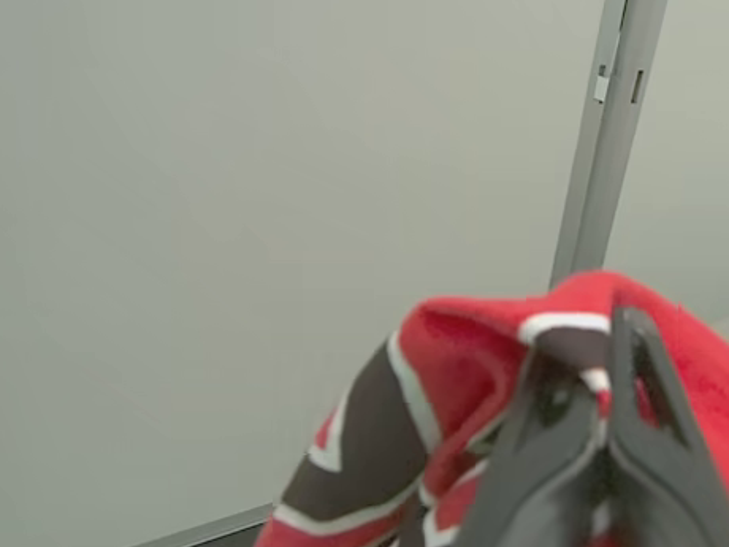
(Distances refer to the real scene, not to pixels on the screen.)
<question>Can you estimate how far the spot at (91, 536) is from the spot at (19, 378)?</question>
<answer>~16.4 cm</answer>
<question>Which is at less depth: the spot at (51, 37) or the spot at (403, 65)?</question>
<answer>the spot at (51, 37)</answer>
<question>How far is the spot at (91, 157) from me, looking through this camera?</question>
<answer>~55.8 cm</answer>
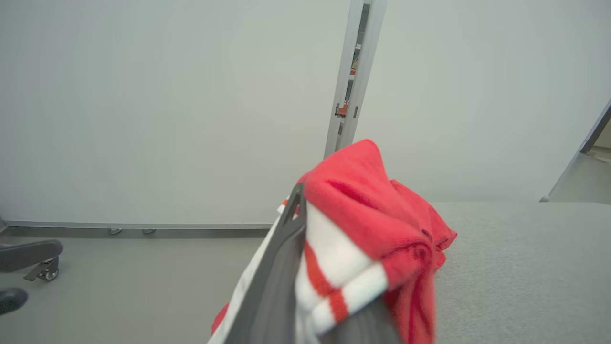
<question>Can you estimate how far the spot at (61, 228) is from the spot at (161, 102)?</question>
<answer>~58.7 cm</answer>
<question>Which is at less depth: the spot at (159, 222) or the spot at (148, 153)?</question>
<answer>the spot at (148, 153)</answer>
<question>How far is the spot at (165, 294) from me, looking through this camera?</question>
<answer>~60.6 cm</answer>
